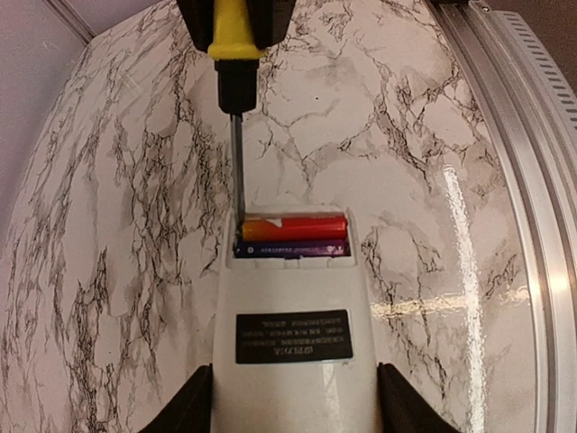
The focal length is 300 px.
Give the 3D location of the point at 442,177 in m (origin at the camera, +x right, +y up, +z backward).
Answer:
(0.115, 0.036, -0.217)

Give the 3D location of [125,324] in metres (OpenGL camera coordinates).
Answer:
(-0.158, -0.095, -0.246)

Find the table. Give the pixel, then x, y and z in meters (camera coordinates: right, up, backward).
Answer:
(433, 135), at (0.116, 0.073, -0.230)

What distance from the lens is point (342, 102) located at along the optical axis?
0.870 ft

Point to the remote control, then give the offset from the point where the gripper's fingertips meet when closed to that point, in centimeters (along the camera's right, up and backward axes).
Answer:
(293,289), offset (-0.1, 3.1, -0.8)

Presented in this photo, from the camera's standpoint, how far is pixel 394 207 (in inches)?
8.63

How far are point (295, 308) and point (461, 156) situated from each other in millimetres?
198

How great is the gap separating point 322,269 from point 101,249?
284 mm

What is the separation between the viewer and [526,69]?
22.6 cm

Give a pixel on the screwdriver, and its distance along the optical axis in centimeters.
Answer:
(233, 91), 8.9 centimeters

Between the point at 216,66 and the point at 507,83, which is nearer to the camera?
the point at 216,66

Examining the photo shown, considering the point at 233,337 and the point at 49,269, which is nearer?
the point at 233,337

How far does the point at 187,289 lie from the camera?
0.241 m

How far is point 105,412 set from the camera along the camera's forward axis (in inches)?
8.67

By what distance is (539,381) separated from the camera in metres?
0.146

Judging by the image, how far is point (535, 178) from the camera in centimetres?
19.3

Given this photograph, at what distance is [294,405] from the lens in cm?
7.8

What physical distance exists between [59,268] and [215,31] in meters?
0.367

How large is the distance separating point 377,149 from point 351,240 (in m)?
0.147
